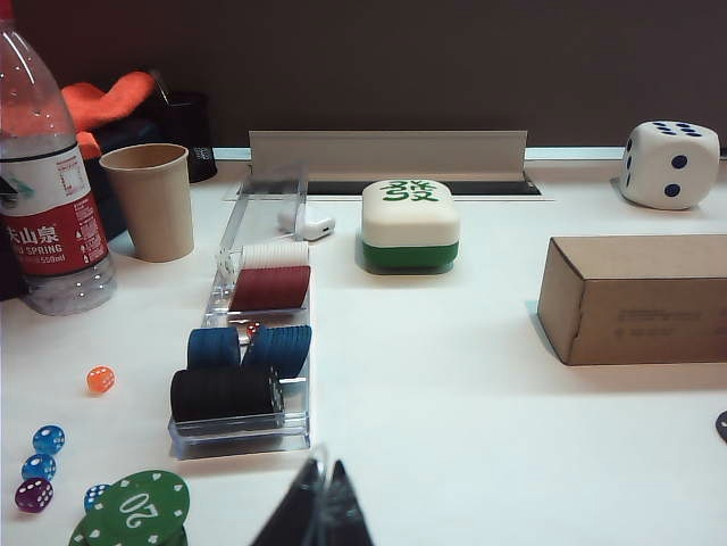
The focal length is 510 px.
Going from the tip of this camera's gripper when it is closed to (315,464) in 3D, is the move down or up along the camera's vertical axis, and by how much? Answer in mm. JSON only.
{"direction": "down", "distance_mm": 66}

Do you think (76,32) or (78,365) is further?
(76,32)

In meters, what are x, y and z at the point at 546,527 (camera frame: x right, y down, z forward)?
(0.084, 0.122, 0.249)

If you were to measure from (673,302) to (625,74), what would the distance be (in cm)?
45.9

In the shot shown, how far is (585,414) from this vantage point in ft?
1.026

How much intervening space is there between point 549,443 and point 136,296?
1.105ft

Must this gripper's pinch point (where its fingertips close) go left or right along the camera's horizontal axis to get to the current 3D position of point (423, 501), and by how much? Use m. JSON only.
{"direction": "right", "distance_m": 0.035}

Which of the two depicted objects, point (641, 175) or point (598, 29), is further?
point (598, 29)

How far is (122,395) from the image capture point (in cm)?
33.1

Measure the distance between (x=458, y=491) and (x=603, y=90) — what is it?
0.604 m

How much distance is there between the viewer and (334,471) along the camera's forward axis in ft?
0.912

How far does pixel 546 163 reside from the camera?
2.388 feet

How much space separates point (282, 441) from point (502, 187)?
464mm

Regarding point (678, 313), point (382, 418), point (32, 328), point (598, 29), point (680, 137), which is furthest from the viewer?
point (598, 29)

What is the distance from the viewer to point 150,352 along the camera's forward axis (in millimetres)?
368

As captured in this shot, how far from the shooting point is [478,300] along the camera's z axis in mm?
423

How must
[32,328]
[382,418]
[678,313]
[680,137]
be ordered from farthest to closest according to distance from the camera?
1. [680,137]
2. [32,328]
3. [678,313]
4. [382,418]

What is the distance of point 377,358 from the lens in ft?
1.180

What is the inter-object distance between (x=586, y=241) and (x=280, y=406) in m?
0.239

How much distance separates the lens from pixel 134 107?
1.924ft

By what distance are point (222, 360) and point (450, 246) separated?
0.222 metres

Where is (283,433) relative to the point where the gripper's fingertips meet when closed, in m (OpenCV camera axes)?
(-0.040, 0.049, 0.188)

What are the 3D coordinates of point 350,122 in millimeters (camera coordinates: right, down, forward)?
(-31, -208, 707)

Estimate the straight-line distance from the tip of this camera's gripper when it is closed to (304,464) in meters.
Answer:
0.201

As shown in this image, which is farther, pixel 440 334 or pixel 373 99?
pixel 373 99

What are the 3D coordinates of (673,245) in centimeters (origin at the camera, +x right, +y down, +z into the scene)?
(20.9, -2.0, 36.1)

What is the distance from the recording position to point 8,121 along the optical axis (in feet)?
1.107
